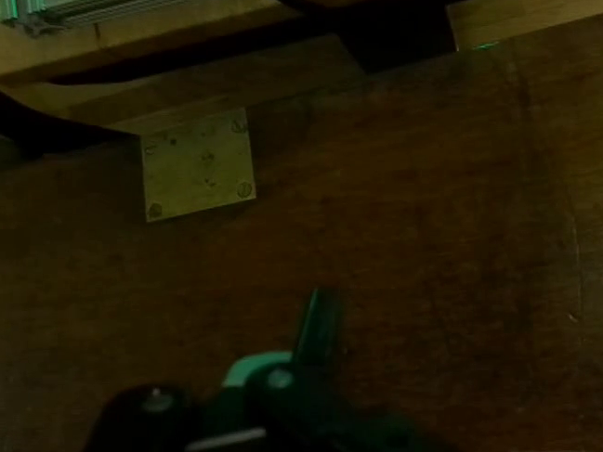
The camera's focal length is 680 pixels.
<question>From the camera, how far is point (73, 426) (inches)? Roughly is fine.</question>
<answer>Roughly 18 inches.</answer>
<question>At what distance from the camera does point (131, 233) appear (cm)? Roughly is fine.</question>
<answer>Roughly 47 centimetres.</answer>
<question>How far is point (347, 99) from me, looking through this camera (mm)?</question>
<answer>Roughly 442 millimetres.</answer>
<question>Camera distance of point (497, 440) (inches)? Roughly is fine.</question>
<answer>Roughly 15 inches.</answer>
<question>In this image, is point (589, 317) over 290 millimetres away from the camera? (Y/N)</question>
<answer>Y.</answer>
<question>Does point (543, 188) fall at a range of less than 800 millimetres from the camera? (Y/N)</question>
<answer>Y.</answer>
